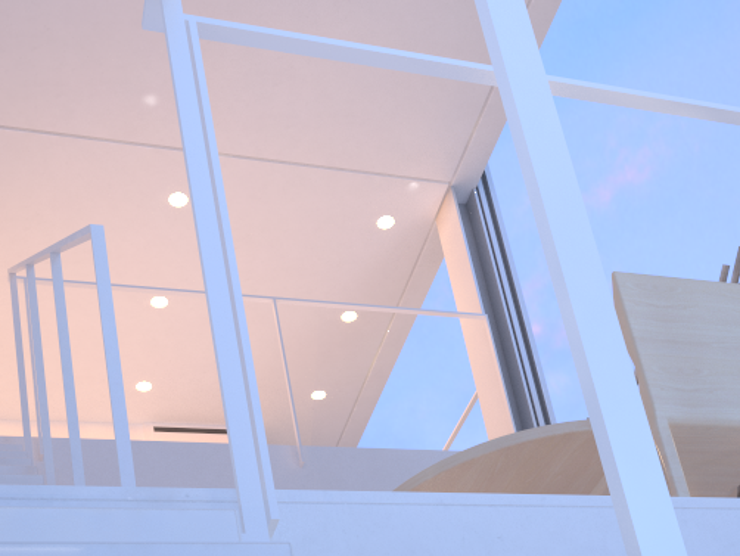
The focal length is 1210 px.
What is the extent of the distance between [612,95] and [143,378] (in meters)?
3.48

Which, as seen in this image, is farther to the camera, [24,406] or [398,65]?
[24,406]

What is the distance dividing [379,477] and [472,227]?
44.7 inches

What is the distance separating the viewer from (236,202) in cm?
413

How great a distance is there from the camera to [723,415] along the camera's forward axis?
1.42 metres

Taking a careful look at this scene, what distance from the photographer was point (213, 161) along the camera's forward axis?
1.18 m

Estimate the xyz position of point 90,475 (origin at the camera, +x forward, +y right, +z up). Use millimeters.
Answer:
(3107, -700, -479)

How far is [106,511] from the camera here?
82 centimetres

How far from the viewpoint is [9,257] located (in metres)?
4.14

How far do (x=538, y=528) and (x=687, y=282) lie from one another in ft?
1.95

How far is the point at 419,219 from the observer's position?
14.1ft

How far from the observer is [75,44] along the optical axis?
3.63m

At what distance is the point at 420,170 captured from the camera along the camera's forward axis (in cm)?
415

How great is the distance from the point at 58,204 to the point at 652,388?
114 inches

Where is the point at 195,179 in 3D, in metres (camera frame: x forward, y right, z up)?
(1.06, -0.14, 0.07)

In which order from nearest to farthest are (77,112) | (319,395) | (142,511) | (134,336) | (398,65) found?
(142,511), (398,65), (77,112), (134,336), (319,395)

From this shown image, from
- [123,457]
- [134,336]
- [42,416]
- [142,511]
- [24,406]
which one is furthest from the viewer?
[134,336]

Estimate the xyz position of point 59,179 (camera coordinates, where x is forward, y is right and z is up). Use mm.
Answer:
(3950, -901, 251)

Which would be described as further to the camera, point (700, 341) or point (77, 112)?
point (77, 112)

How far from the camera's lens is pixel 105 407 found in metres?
4.78

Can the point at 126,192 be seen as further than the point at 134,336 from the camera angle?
No

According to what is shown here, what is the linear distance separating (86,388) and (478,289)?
160 cm

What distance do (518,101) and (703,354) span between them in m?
1.06
